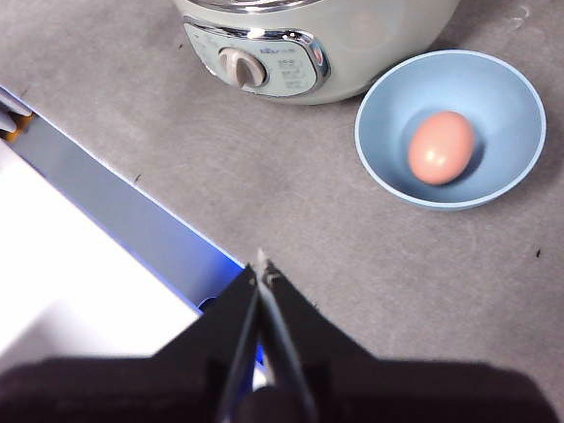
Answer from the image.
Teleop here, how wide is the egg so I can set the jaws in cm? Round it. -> I'd estimate 4 centimeters.
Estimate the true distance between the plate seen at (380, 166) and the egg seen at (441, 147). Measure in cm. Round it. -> About 4 centimeters, straight-line.
